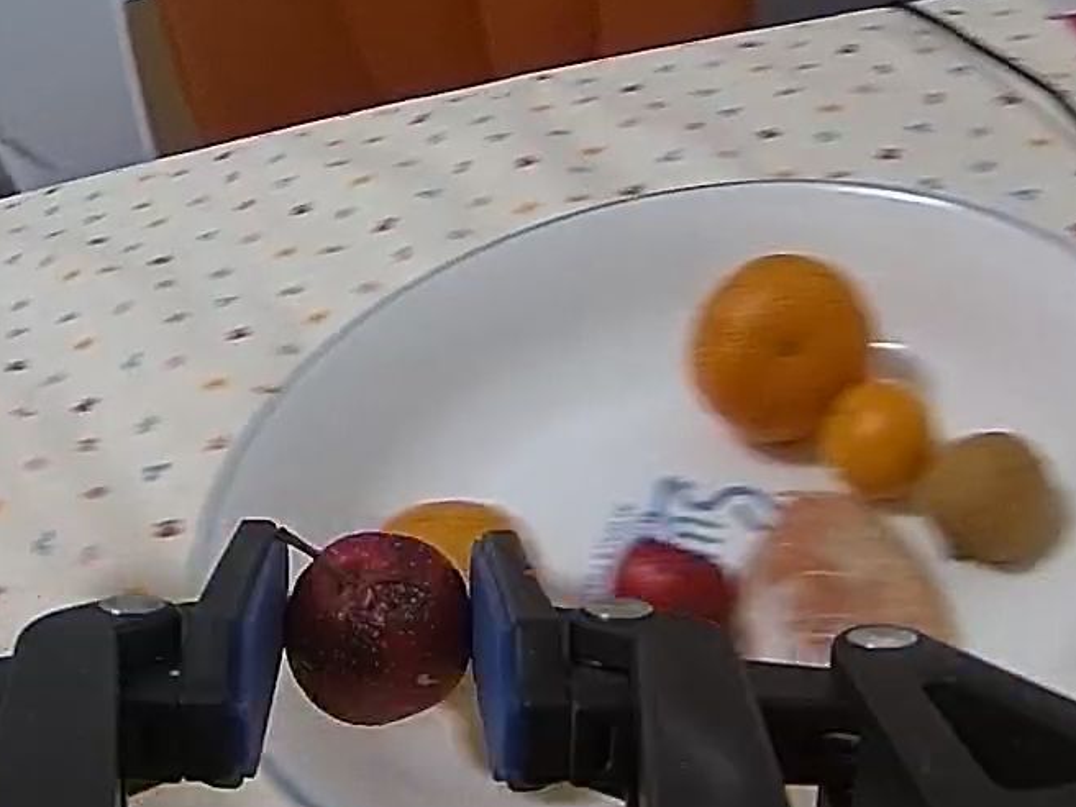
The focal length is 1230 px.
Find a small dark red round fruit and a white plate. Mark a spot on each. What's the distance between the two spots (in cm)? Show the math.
Small dark red round fruit: at (374, 640), depth ≈ 11.9 cm
White plate: at (530, 373), depth ≈ 30.8 cm
Offset in the image plane ≈ 3.9 cm
Depth offset = 30.8 − 11.9 = 18.9 cm
Total distance = √(offset in the image plane² + depth offset²) = √(3.9² + 18.9²) = 19.3 cm
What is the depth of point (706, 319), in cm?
27.2
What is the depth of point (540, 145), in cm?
45.1
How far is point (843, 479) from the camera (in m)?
0.24
